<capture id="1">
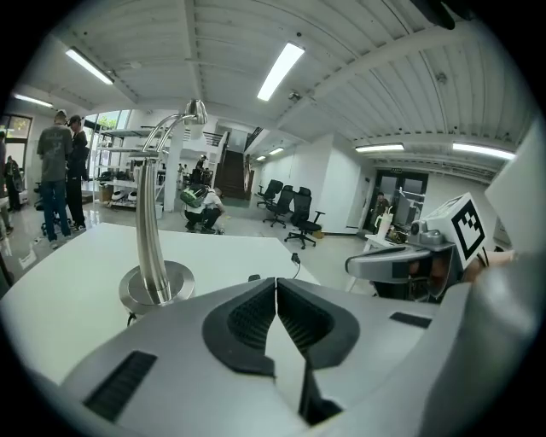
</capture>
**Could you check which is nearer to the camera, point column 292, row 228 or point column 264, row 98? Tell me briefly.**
Point column 264, row 98, I think.

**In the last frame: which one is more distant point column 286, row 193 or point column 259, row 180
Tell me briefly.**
Point column 259, row 180 is farther.

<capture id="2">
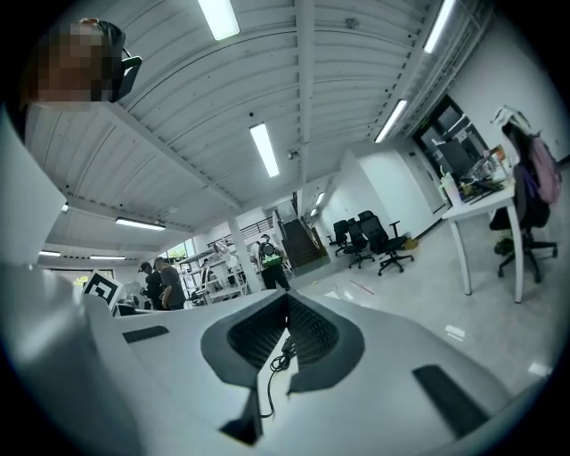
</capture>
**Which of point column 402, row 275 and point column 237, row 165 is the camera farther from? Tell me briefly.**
Point column 237, row 165 is further away.

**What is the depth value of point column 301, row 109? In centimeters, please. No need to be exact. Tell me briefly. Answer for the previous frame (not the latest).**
Its depth is about 210 cm.

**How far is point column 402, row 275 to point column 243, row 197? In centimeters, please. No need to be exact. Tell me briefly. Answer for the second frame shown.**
About 389 cm, straight-line.

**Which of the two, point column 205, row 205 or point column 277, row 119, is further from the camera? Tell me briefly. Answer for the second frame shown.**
It's point column 205, row 205.

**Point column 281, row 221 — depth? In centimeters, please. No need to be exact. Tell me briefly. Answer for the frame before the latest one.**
About 361 cm from the camera.

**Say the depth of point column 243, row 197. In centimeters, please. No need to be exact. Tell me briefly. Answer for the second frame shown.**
The depth is 360 cm.

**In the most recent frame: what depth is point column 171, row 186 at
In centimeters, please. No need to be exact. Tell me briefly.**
205 cm, roughly.

